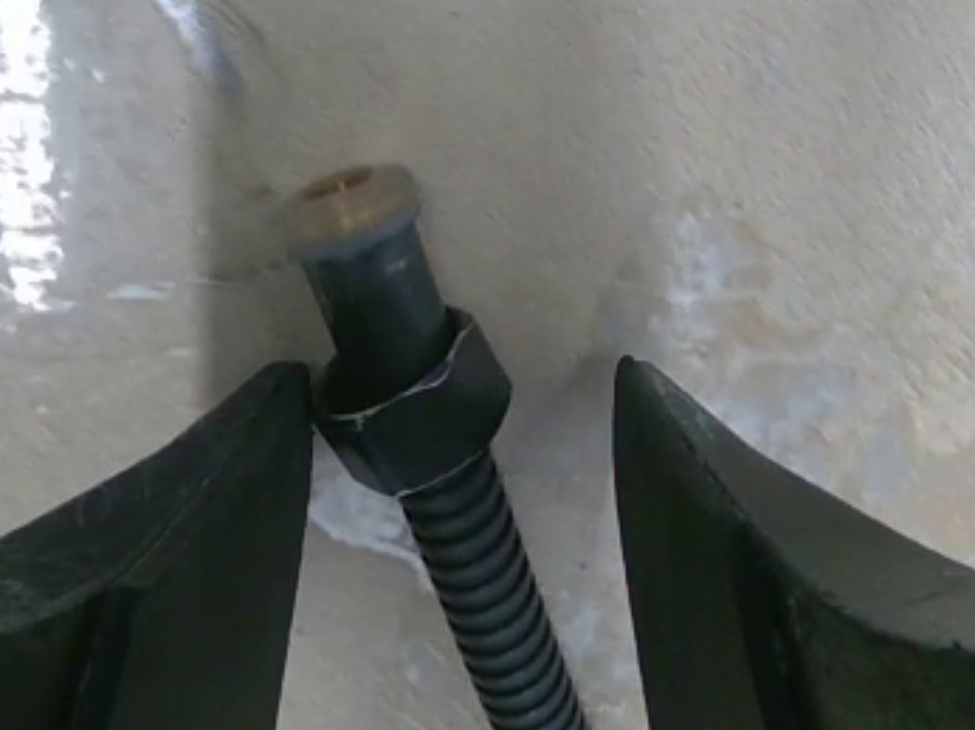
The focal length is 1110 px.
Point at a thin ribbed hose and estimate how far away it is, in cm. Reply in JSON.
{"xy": [460, 517], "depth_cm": 14.7}
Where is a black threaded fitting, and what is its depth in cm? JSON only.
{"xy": [410, 404], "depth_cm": 13.6}
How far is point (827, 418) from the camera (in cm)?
16.4
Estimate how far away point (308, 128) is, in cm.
13.9
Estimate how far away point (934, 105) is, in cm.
14.8
